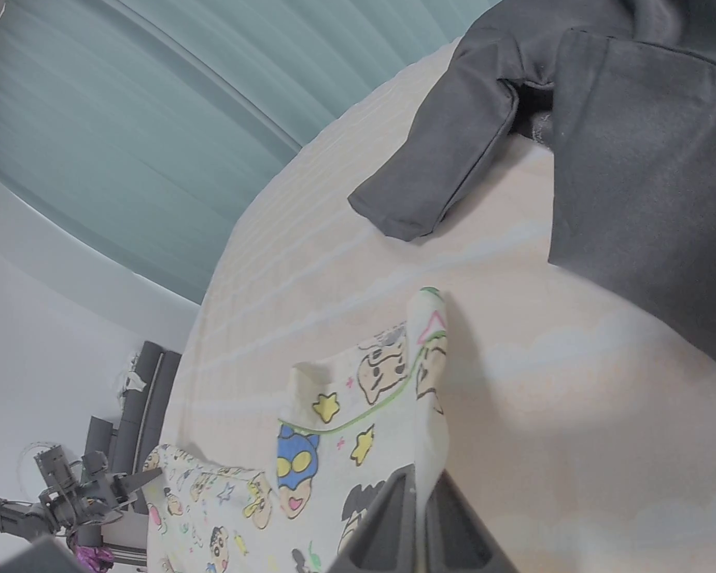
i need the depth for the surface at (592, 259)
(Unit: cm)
The depth is 8.2cm.
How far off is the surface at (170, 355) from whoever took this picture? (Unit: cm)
Somewhere near 188.0cm.
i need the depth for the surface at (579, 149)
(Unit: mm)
Roughly 78mm.
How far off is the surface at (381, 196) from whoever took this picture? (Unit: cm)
Roughly 21.4cm from the viewpoint.
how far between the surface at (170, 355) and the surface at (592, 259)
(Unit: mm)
It comes to 2438mm.
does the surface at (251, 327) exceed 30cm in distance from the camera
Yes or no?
Yes
